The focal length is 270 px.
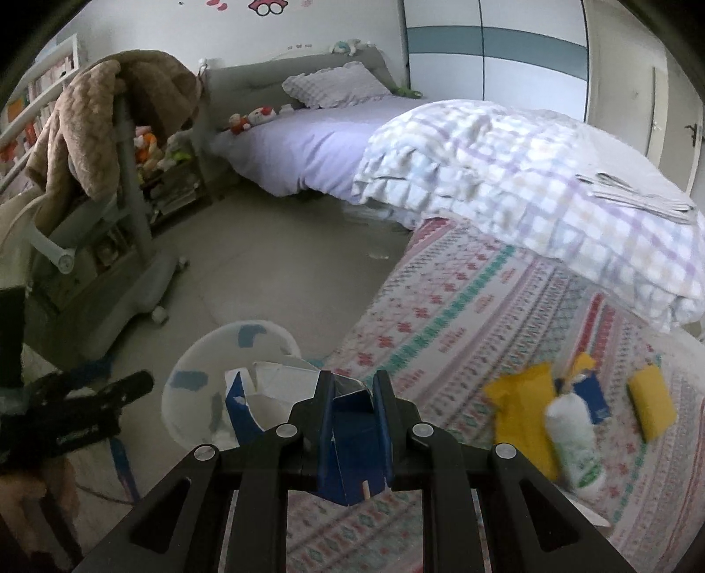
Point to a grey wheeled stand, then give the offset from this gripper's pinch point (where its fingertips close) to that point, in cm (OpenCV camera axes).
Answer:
(127,264), offset (-97.7, -23.2, 72.5)

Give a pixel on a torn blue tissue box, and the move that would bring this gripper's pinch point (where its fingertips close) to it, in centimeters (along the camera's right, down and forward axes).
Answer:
(353, 445), offset (-0.2, 2.3, -2.0)

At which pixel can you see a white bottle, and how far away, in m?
[573, 436], 0.135 m

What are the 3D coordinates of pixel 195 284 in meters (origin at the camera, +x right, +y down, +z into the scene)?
(-0.583, -0.094, 0.872)

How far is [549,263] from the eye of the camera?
0.312 meters

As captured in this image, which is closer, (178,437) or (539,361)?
(178,437)

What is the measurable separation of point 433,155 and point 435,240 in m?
0.151

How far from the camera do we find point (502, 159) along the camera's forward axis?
33.7cm

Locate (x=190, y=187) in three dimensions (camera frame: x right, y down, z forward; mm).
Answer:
(-962, -718, 1259)

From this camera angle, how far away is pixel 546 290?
0.301 metres

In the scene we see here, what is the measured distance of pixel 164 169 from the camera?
106.0 centimetres

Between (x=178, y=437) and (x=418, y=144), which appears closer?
(x=178, y=437)

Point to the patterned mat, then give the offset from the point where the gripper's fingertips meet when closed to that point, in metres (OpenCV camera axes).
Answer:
[461,309], offset (0.122, -0.037, 0.166)

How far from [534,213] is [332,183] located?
0.541 m

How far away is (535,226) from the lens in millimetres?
298

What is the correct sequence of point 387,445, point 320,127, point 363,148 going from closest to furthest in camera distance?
point 387,445 → point 363,148 → point 320,127

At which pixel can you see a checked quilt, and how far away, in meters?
(529, 185), 0.298 meters

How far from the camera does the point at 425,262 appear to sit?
350 mm

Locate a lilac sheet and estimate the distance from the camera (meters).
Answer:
(317, 137), 0.671 meters

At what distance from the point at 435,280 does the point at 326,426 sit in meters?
0.278

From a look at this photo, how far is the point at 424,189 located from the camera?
40.9 centimetres

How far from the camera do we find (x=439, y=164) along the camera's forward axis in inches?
15.08

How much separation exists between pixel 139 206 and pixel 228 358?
796 mm
